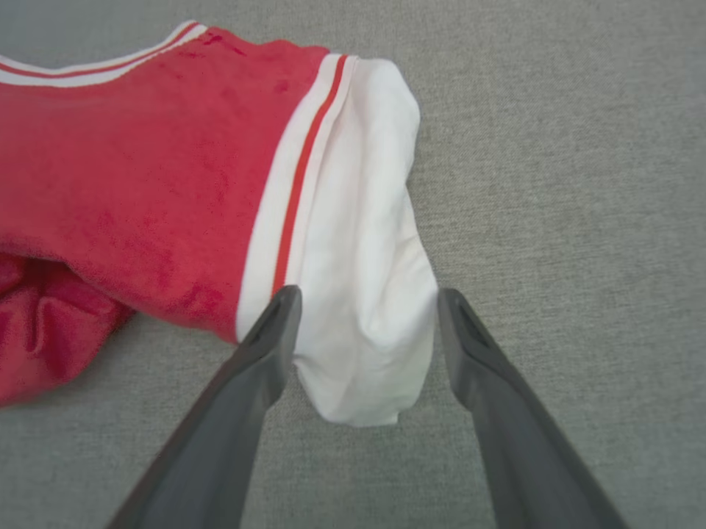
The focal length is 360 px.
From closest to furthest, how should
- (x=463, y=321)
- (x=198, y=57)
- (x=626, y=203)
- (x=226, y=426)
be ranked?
(x=226, y=426), (x=463, y=321), (x=626, y=203), (x=198, y=57)

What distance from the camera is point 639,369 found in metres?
0.117

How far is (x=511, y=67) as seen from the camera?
6.29 inches

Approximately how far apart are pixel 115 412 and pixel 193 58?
0.158 m

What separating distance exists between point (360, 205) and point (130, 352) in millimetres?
109

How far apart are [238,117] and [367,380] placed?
0.113 meters

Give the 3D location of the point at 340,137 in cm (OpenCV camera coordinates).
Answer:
(-0.5, -4.8, 13.5)

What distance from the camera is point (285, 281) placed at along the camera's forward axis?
112 mm

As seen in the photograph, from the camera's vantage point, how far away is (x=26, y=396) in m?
0.118

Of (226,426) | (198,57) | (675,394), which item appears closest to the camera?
(226,426)

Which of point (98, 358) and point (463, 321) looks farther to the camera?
point (98, 358)

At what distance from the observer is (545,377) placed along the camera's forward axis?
12.0cm

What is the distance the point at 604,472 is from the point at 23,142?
0.745ft

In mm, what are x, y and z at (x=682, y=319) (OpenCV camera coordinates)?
(113, 19, 120)

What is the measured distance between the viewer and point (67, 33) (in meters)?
0.209

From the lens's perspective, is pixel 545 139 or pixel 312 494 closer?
pixel 312 494

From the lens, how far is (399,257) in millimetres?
113

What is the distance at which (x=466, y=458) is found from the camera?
0.117 m

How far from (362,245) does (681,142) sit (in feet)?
0.465

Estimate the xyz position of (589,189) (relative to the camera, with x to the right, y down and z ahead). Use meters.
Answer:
(0.092, -0.029, 0.138)

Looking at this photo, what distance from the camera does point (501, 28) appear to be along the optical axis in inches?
6.62

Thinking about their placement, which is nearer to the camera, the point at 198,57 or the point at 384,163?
the point at 384,163

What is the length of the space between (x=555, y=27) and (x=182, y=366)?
0.223 m
